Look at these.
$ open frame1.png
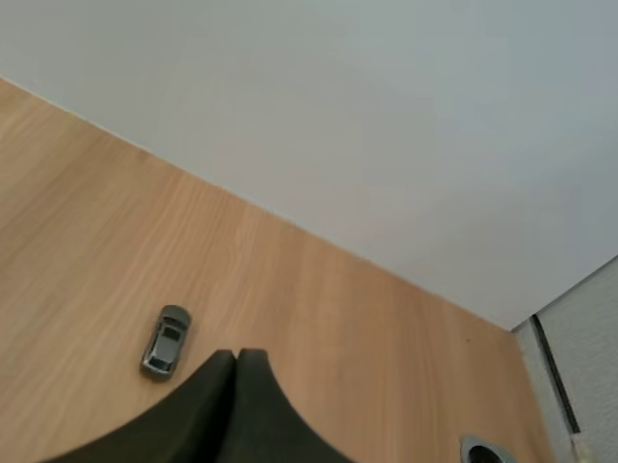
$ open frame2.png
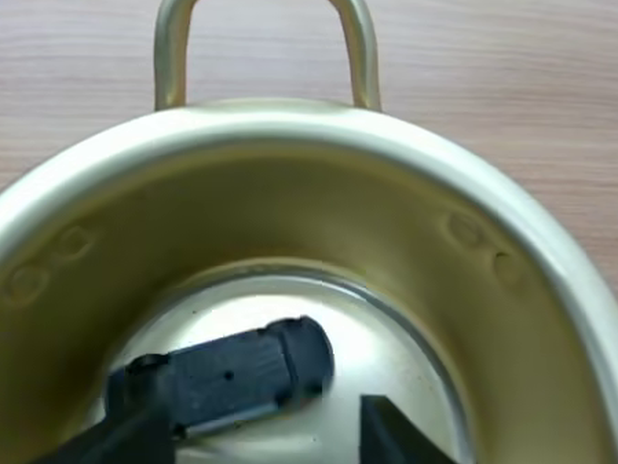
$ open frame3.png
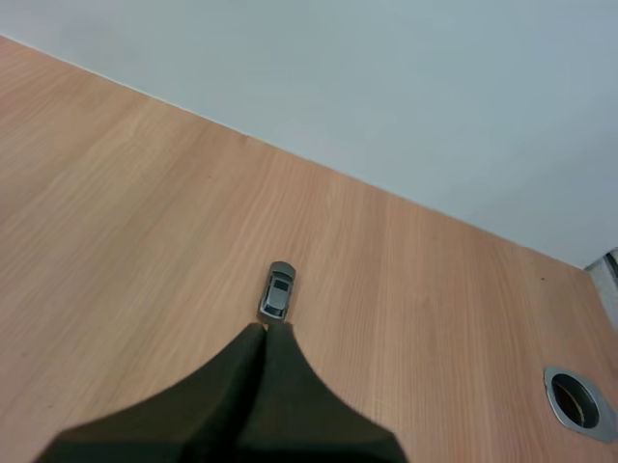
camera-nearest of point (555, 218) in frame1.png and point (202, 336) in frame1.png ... point (202, 336) in frame1.png
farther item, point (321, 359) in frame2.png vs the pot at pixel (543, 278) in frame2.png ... point (321, 359) in frame2.png
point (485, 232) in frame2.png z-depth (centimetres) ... 13.2
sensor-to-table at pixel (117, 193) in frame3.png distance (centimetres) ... 38.2
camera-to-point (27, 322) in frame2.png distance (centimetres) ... 13.0
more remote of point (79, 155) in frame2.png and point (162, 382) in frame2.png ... point (162, 382) in frame2.png
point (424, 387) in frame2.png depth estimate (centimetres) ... 17.4
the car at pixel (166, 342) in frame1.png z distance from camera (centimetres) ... 33.9
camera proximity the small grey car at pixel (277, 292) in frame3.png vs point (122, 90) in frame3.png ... small grey car at pixel (277, 292) in frame3.png
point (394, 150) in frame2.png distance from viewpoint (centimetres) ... 13.4
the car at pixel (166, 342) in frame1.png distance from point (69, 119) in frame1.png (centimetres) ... 29.9
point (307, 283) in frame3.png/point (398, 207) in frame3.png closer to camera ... point (307, 283) in frame3.png
